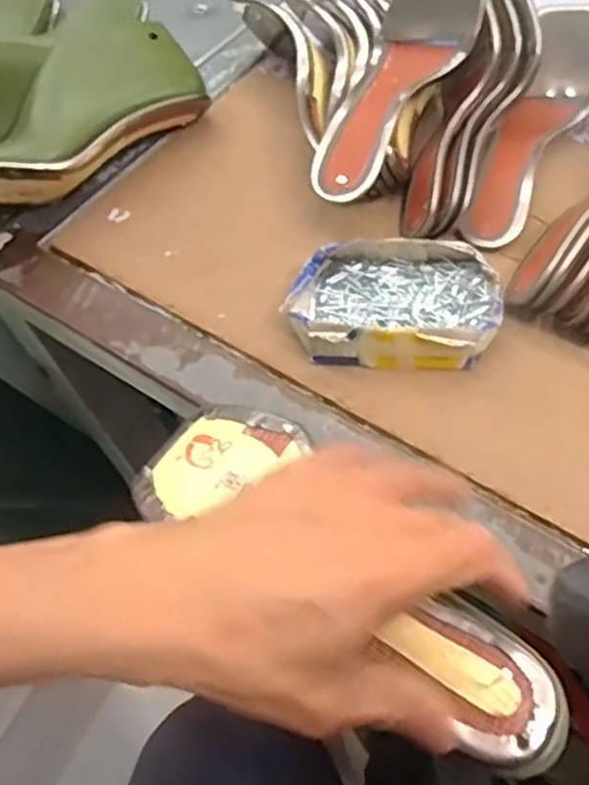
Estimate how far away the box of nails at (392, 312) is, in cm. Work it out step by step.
Opposite edges: (283, 304), (503, 304)
Real size ≈ 14.0 cm
Apparent size = 503 - 283 = 220 px
Focal length ≈ 770 px
Distance = focal length * real size / apparent size = 770 * 14.0 / 220 = 49.0 cm
